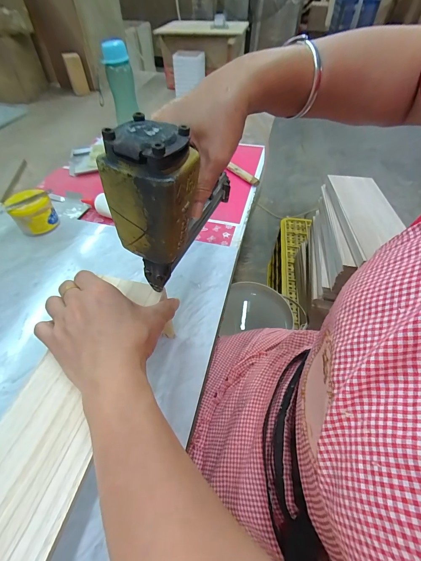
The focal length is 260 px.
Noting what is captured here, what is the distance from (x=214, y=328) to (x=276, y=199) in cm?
173.5

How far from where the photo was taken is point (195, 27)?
1047mm

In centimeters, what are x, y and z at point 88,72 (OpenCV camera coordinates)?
(-54.3, -92.7, 116.9)

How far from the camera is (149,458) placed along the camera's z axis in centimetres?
15.7

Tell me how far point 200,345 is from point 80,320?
196mm

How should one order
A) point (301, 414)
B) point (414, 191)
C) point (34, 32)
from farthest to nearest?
1. point (414, 191)
2. point (34, 32)
3. point (301, 414)

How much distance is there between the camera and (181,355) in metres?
0.382

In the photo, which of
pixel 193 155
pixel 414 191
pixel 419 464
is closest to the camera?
pixel 419 464

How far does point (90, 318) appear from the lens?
232 mm

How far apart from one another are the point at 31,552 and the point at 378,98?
472mm

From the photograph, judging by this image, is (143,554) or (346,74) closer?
(143,554)

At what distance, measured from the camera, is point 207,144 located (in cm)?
22.8

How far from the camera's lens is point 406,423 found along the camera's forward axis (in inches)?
5.04

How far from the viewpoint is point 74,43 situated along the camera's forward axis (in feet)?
3.551

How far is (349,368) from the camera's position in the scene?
17.0 cm

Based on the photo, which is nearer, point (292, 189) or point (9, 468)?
point (9, 468)

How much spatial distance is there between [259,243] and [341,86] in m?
1.316

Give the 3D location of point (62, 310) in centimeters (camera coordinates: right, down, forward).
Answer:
(-14.7, 3.0, 26.0)

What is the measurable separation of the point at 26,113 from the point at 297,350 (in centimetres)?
132.3

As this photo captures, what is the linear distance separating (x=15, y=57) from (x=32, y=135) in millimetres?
402

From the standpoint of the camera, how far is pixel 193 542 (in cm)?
13.3

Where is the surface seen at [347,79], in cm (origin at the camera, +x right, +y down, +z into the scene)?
(13.0, -19.1, 25.0)

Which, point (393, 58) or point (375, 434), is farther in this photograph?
point (393, 58)
